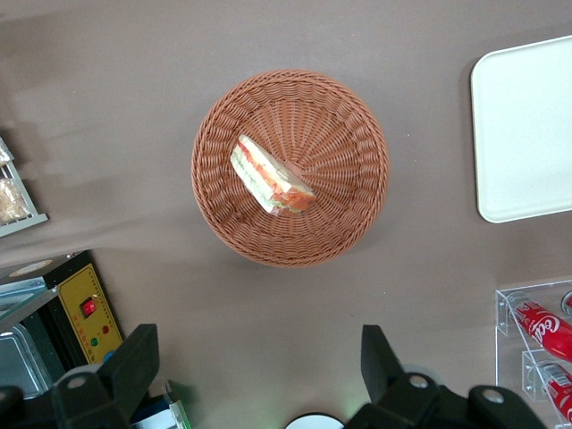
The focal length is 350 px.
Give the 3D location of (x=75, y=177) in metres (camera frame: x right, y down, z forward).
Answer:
(-0.359, -0.070, 0.581)

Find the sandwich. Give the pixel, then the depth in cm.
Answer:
(268, 175), 46.8 cm

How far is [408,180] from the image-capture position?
0.57 meters

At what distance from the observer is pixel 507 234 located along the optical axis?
588 millimetres

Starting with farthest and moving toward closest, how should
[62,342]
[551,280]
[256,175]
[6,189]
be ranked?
[551,280] > [6,189] > [62,342] > [256,175]

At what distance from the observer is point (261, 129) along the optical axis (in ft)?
1.77

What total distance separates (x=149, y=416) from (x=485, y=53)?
33.19 inches

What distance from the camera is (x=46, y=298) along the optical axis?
48.8 cm

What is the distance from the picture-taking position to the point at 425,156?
0.56m

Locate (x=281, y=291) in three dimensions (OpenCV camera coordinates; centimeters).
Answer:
(-1.3, 13.1, 62.7)

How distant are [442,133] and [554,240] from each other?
0.28m

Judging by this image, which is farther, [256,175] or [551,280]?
[551,280]

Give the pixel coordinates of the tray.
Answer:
(527, 133)

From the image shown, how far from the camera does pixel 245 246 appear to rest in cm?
55.3

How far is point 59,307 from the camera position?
20.19 inches

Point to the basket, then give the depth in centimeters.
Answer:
[349, 206], 56.1 centimeters

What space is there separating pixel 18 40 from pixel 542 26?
2.571ft

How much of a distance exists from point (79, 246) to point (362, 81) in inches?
21.87

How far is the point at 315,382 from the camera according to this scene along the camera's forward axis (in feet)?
2.21

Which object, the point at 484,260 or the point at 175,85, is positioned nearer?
the point at 175,85
